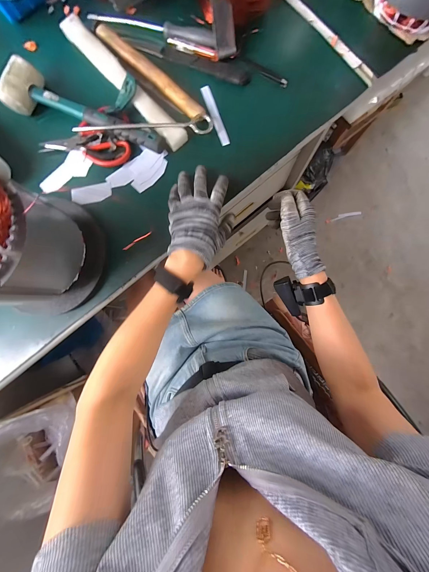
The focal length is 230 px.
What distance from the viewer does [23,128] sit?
1.355 ft

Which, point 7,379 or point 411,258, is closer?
point 7,379

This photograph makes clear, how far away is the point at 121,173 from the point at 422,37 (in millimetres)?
539

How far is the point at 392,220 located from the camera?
1.071 metres

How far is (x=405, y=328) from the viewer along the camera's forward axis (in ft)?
3.460

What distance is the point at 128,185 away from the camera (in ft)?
1.283

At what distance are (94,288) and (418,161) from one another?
1461 millimetres

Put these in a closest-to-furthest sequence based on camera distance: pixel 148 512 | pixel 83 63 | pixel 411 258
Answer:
1. pixel 148 512
2. pixel 83 63
3. pixel 411 258

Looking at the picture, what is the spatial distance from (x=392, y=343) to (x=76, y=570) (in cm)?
129.7

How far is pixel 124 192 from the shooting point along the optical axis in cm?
39.3

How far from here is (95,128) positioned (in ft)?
1.262

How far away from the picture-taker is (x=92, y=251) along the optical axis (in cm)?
37.6

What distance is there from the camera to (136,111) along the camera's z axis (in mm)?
382

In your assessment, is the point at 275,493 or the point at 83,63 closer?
the point at 275,493

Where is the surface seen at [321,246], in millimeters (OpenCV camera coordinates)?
(522, -194, 1112)

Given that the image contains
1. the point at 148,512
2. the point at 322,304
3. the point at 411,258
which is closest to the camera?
the point at 148,512

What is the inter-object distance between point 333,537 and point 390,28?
2.173 feet

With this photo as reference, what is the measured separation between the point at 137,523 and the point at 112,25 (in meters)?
0.694

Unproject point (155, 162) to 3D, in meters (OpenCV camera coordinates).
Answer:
(-0.101, -0.211, 0.388)

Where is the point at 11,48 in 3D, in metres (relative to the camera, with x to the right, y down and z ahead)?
(-0.377, -0.439, 0.419)

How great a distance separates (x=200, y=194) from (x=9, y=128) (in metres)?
0.393

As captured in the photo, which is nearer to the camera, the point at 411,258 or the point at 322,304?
the point at 322,304

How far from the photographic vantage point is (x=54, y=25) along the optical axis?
425 millimetres
